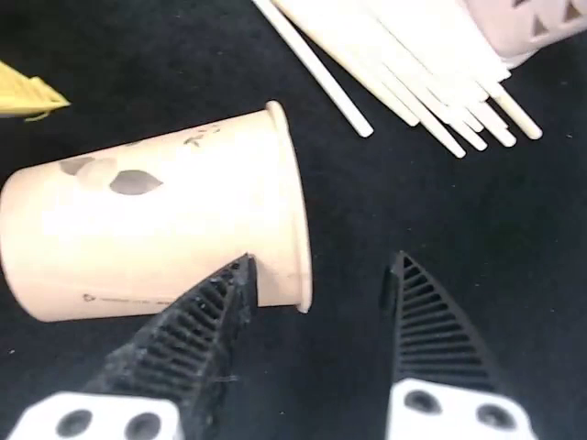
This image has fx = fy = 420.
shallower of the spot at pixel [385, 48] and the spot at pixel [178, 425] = the spot at pixel [178, 425]
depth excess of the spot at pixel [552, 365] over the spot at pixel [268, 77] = 4.2 centimeters
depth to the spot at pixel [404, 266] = 12.3 centimeters
